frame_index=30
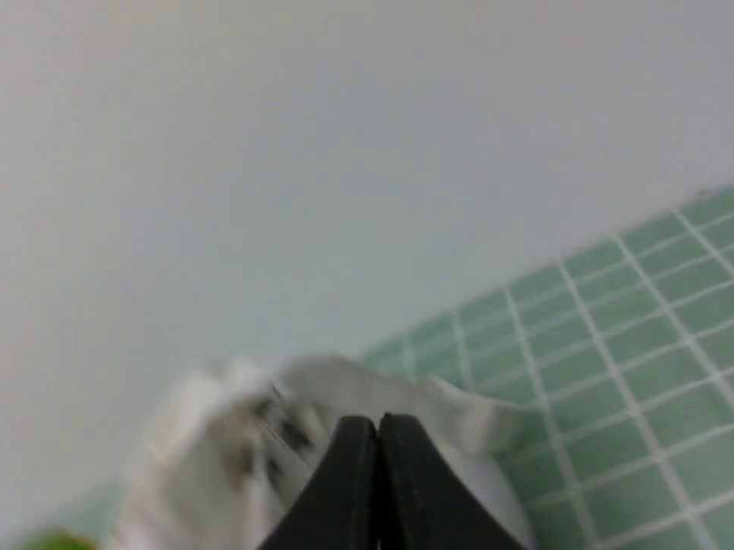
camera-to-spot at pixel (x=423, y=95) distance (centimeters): 47
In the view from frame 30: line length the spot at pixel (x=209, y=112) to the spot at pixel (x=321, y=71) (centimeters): 8
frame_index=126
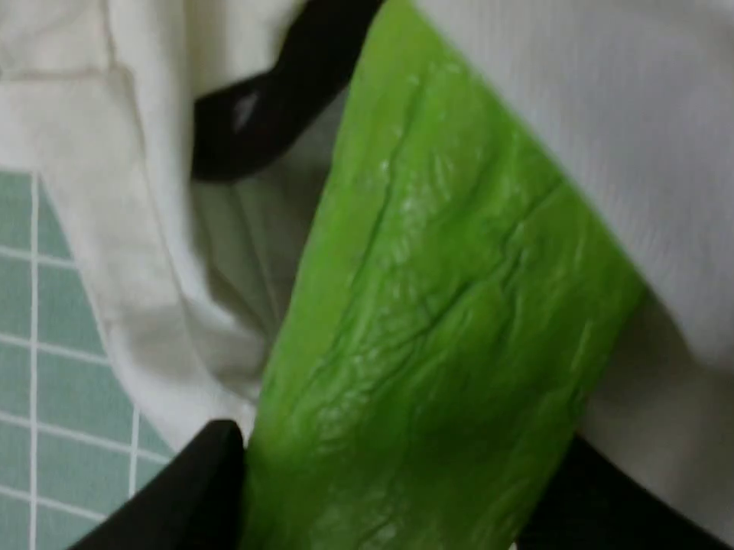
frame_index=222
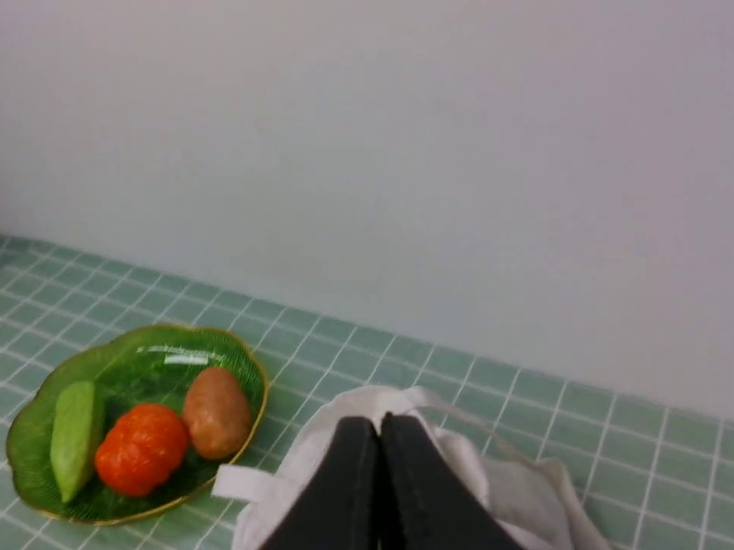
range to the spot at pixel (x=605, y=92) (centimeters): 46
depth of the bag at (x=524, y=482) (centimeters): 53
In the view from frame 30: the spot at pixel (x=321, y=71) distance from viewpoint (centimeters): 46
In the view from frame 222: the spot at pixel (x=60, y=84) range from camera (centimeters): 65
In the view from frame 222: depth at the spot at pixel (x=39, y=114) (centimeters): 69
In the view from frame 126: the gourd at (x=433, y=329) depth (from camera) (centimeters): 8
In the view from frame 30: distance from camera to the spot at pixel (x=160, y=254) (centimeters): 51
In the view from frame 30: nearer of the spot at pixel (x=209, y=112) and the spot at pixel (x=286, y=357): spot at pixel (x=209, y=112)
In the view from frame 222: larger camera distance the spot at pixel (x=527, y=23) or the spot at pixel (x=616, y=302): spot at pixel (x=616, y=302)
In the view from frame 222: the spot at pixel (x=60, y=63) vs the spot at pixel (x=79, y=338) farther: spot at pixel (x=79, y=338)
